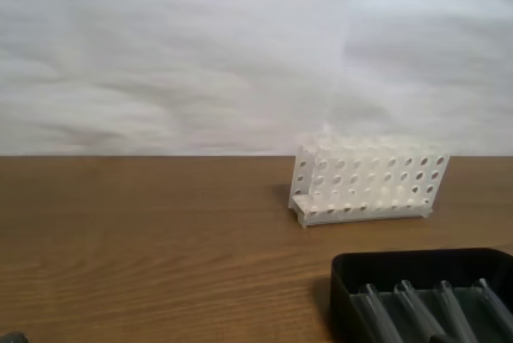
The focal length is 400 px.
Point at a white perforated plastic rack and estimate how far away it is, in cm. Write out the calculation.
Position in the image: (371, 178)
Opposite edges: (368, 140), (368, 218)
Apparent size = 218 - 140 = 78 px
Actual size ≈ 9.7 cm
Depth = focal length × actual size / apparent size = 400 × 9.7 / 78 = 49.7 cm
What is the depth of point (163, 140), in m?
0.62
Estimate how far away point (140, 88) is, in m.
0.58
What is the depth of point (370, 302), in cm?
35.4
